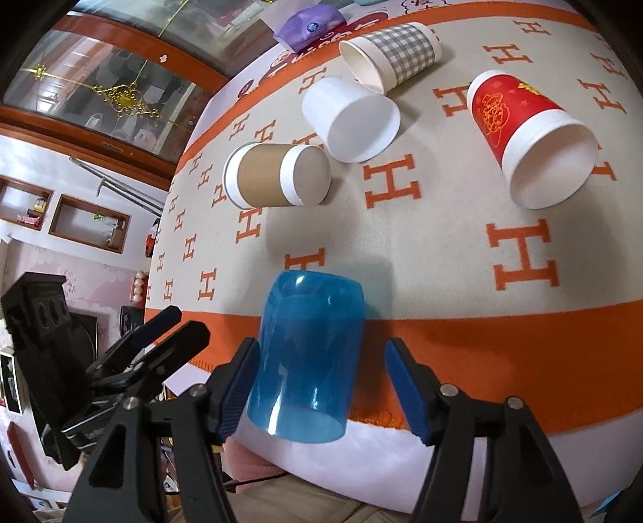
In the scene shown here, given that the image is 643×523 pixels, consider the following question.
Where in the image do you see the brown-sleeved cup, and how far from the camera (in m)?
[277,175], 0.182 m

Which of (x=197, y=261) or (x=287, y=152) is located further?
(x=197, y=261)

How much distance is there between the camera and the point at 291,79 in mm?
320

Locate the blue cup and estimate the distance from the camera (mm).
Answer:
(308,354), 127 mm

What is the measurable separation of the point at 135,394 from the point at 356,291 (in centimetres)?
13.8

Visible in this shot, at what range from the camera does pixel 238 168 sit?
0.657 ft

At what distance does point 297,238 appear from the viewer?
228mm

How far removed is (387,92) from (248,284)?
24.6 centimetres

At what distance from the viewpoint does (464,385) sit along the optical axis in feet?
0.40

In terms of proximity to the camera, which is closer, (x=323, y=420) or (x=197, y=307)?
(x=323, y=420)

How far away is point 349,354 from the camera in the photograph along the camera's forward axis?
0.14m

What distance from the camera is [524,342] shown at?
0.10m

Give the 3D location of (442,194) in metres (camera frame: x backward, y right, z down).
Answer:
(-0.154, 0.085, -0.059)

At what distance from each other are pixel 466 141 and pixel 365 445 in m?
0.24

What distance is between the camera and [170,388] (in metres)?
0.36

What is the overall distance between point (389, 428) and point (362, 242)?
0.14 m

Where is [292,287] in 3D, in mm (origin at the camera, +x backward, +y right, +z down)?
(-140, -17, 6)

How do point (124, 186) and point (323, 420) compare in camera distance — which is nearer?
point (323, 420)

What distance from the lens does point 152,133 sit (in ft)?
2.96
